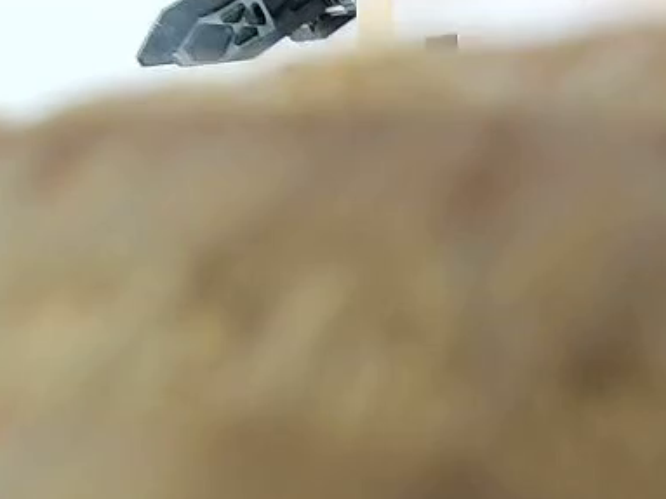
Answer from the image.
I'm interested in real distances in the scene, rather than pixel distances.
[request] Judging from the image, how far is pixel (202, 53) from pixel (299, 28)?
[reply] ~5.2cm
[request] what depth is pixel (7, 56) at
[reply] ~47.1cm
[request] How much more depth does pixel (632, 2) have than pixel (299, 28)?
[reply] ~7.5cm
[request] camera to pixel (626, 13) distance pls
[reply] ~34.7cm
